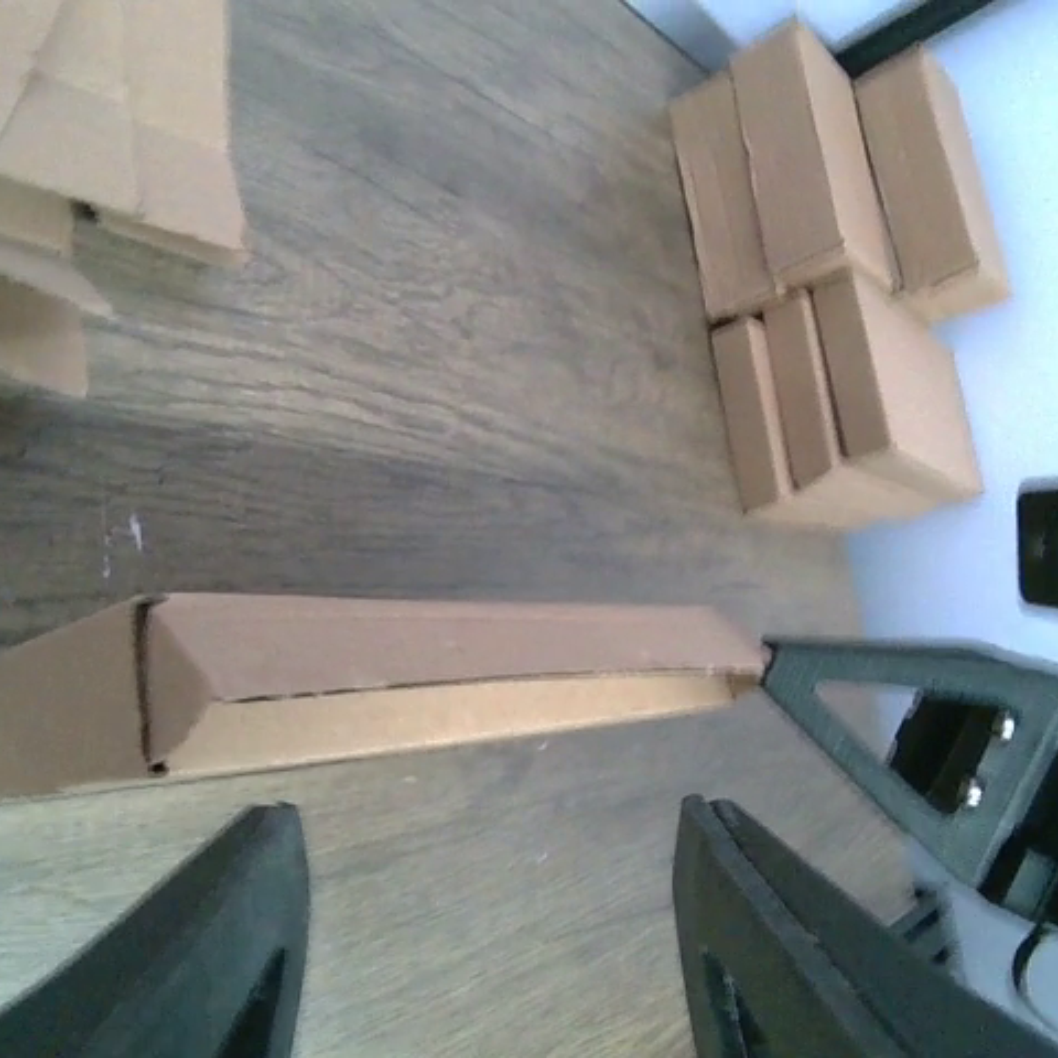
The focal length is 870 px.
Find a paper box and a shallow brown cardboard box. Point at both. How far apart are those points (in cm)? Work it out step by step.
Paper box: at (715, 175), depth ≈ 63.9 cm
Shallow brown cardboard box: at (818, 208), depth ≈ 58.5 cm
Gap in the image plane ≈ 7.2 cm
Depth gap = 63.9 - 58.5 = 5.4 cm
Straight-line distance = sqrt(gap in the image plane^2 + depth gap^2) = sqrt(7.2^2 + 5.4^2) = 9.0 cm
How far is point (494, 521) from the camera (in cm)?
41.6
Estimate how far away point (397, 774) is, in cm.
34.2
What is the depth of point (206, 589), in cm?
30.0
